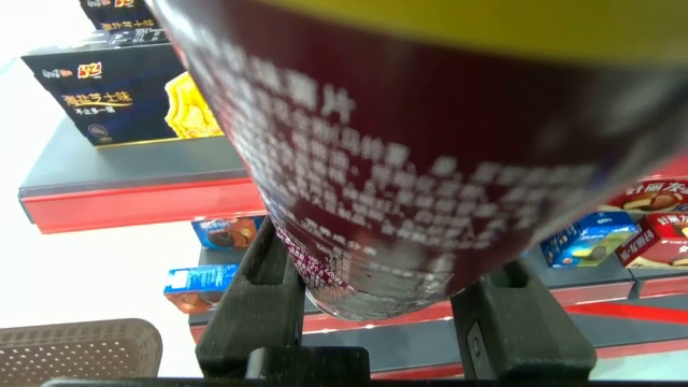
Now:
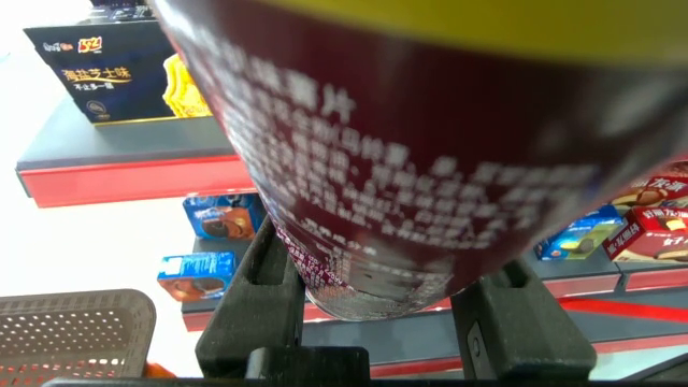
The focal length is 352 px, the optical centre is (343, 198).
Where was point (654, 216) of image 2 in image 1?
[669, 223]
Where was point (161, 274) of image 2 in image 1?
[168, 288]
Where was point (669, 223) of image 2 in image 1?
[684, 229]
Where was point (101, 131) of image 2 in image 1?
[104, 154]
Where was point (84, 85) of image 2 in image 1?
[85, 109]
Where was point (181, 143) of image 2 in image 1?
[184, 166]
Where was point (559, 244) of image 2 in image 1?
[571, 252]
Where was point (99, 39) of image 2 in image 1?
[98, 64]
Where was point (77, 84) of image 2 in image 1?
[78, 108]
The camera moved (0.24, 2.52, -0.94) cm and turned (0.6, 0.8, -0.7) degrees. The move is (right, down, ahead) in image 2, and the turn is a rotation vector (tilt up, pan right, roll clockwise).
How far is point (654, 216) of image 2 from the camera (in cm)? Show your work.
Match in image 1: (669, 223)
Lens distortion: small
Without the rotation = (669, 223) rotated by (-0.6, -0.8, 0.7) degrees = (660, 230)
Shift in y = 230 - 216 = 14 px
Pixels from centre = 230 - 198 = 32 px
Depth = (focal length * move down - pixels from centre * move ahead) / shift = (352 * 2.52 - 32 * (-0.94)) / 14 = (887.04 - (-30.08)) / 14 = 917.12 / 14 = 65.5 cm
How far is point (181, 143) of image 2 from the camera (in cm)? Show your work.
Match in image 1: (184, 166)
Lens distortion: small
Without the rotation = (184, 166) rotated by (-0.6, -0.8, 0.7) degrees = (179, 168)
Shift in y = 168 - 143 = 25 px
Pixels from centre = 168 - 198 = -30 px
Depth = (focal length * move down - pixels from centre * move ahead) / shift = (352 * 2.52 - (-30) * (-0.94)) / 25 = (887.04 - 28.2) / 25 = 858.84 / 25 = 34.4 cm
